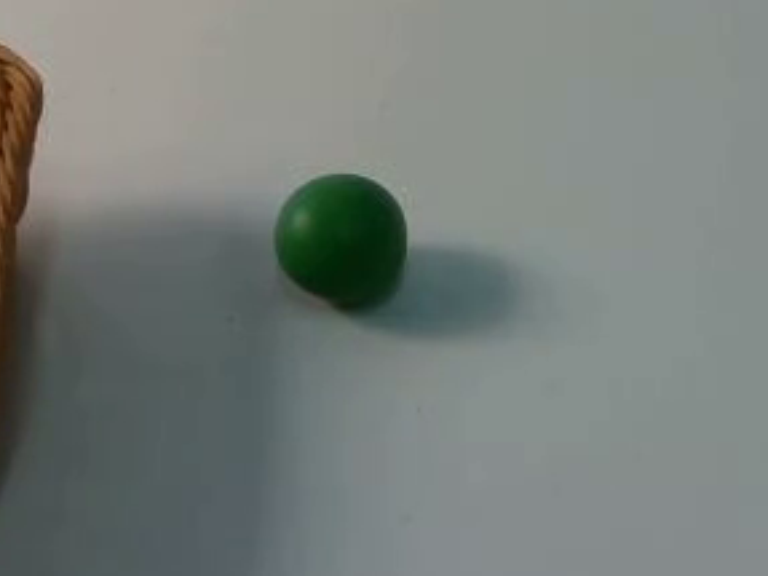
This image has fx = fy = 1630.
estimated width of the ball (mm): 44
